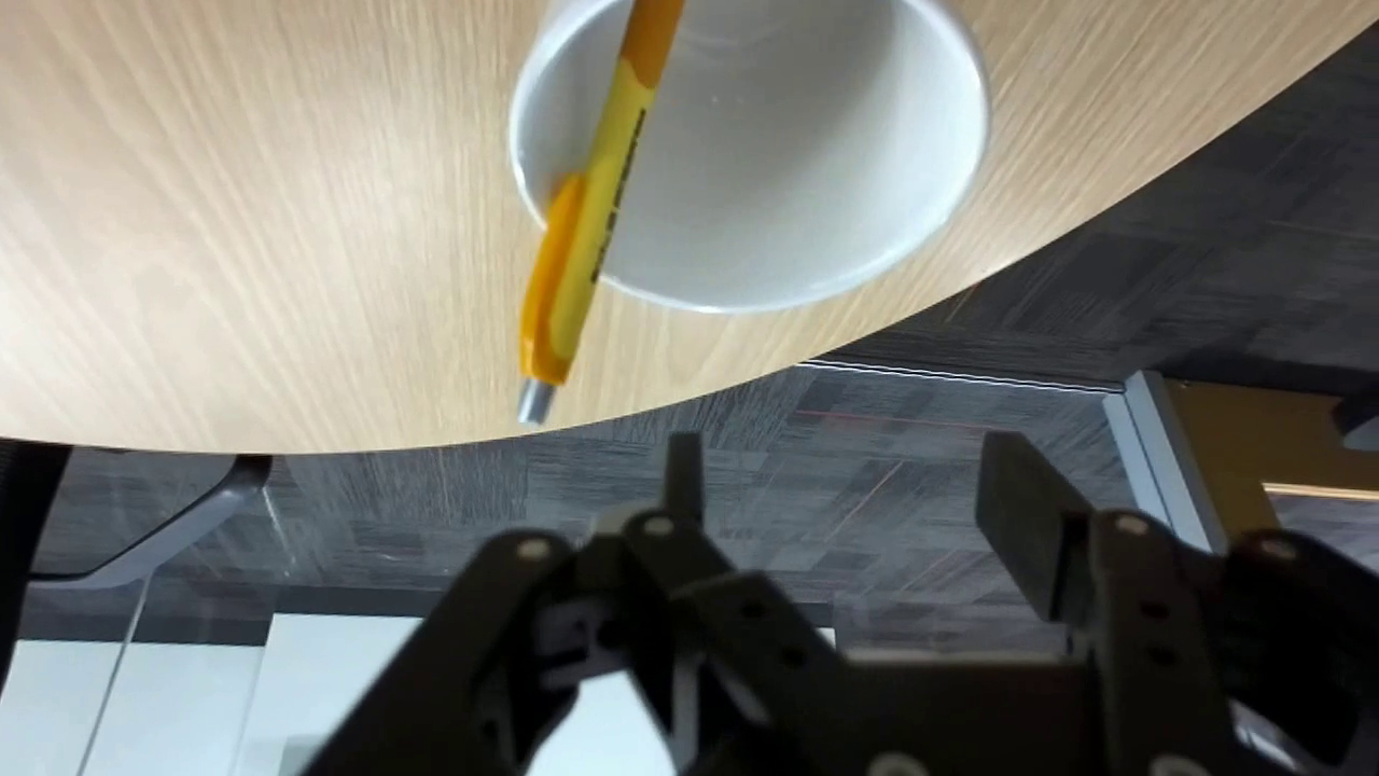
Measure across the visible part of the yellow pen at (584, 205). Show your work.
Physical span ≈ 1.3 cm
Opposite edges: (554, 196), (616, 215)
Apparent span = √((616 - 554)² + (215 - 196)²) = 65 px
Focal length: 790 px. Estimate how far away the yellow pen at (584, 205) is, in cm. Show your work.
Depth = focal length × physical span / apparent span = 790 × 1.3 / 65 = 15.8 cm
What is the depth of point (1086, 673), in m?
0.093
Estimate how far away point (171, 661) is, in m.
3.166
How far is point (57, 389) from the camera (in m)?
0.392
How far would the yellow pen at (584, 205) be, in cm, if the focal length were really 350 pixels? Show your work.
Depth = focal length × physical span / apparent span = 350 × 1.3 / 65 = 7.0 cm
